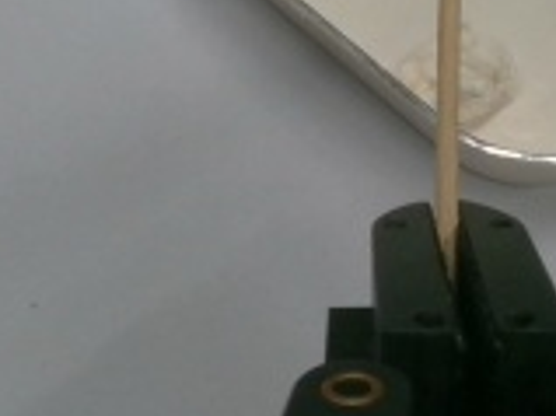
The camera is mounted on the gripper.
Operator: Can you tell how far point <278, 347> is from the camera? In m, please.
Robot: About 0.149m.
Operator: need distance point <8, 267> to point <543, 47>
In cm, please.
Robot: About 13.4cm.
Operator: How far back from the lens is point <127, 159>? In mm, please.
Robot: About 176mm.
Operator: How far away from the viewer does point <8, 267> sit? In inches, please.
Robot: About 6.4in.
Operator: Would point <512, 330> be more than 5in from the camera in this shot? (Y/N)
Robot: N.
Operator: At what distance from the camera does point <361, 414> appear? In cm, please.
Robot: About 6.5cm.
